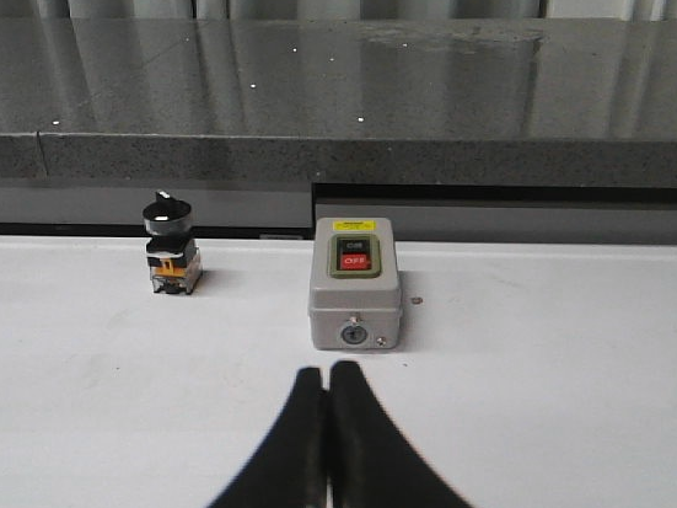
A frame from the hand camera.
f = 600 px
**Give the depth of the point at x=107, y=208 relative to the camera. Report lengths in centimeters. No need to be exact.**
53 centimeters

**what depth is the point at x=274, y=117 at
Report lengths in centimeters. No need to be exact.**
53 centimeters

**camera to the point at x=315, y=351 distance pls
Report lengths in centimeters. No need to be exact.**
40 centimeters

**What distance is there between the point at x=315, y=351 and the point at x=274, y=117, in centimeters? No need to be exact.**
23 centimeters

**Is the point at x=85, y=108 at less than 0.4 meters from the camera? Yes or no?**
no

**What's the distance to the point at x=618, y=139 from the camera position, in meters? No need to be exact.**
0.47 meters

